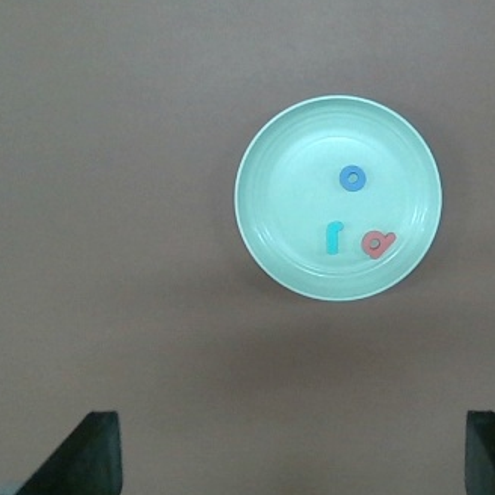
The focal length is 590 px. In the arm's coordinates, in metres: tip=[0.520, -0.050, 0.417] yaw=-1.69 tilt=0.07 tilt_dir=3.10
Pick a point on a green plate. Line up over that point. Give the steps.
Green plate: pixel (335, 159)
Spot straight below the gripper: (319, 197)
Error right in the image ≈ 0.017 m
Error up in the image ≈ 0.037 m
Image right, in the arm's axes = (cos(yaw), sin(yaw)) = (cos(-1.69), sin(-1.69)) = (-0.119, -0.993)
Image up, in the arm's axes = (-sin(yaw), cos(yaw)) = (0.993, -0.119)
Move = error right × image right + error up × image up = 0.017 × (-0.119, -0.993) + 0.037 × (0.993, -0.119) = (0.035, -0.021) m
New position = tip + move = (0.520, -0.050) + (0.035, -0.021) = (0.555, -0.071) m
Distance to move = √(0.035² + (-0.021)²) = 0.041 m
Lined up before moving (within 0.02 m)? 0.041 ≥ 0.02, so no
